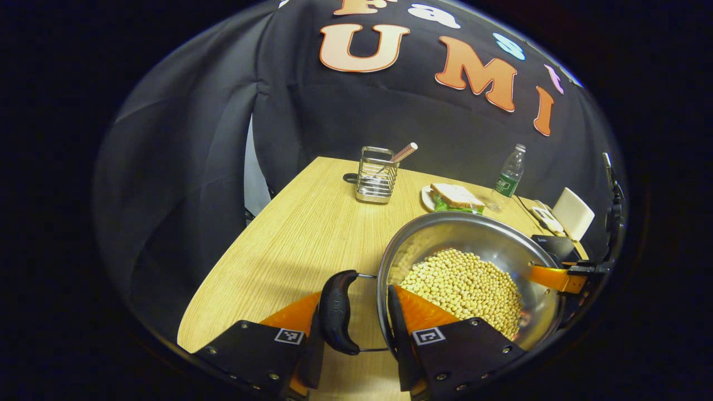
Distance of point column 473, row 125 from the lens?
49.8cm
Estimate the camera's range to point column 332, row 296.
11.2cm
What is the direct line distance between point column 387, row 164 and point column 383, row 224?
12.3cm
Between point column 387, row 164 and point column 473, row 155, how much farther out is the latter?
25.6cm
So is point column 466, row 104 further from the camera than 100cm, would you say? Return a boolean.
false
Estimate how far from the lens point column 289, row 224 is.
25.9cm
